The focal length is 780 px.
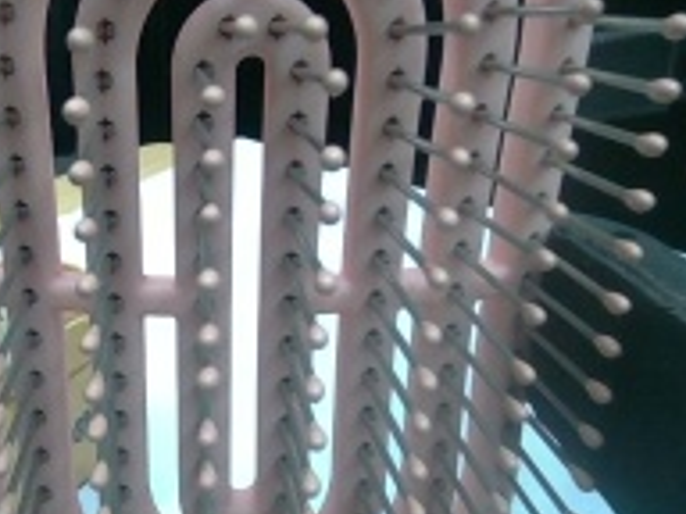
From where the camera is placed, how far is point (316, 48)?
80 millimetres

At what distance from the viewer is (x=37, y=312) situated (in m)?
0.084

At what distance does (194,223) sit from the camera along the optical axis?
8.2 centimetres

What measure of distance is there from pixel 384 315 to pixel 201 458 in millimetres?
28

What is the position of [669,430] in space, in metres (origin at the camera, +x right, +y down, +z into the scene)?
(0.031, 0.017, 0.080)

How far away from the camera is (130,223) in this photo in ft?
0.268

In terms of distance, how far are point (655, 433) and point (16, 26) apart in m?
0.075

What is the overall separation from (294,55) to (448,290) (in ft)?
0.106

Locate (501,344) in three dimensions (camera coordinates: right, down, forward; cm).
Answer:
(1.8, 1.0, 9.6)

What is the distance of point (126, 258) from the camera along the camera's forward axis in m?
0.083

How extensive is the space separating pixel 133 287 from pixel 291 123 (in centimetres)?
2.5

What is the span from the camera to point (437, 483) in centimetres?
10.3

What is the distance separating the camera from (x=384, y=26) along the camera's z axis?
0.084m

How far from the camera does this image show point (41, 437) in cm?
8.8

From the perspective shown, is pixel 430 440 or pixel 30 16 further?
pixel 430 440

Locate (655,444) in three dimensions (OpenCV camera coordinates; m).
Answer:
(0.030, 0.019, 0.082)

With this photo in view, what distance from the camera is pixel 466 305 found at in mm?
93

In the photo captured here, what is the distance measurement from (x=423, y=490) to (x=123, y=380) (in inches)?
1.65
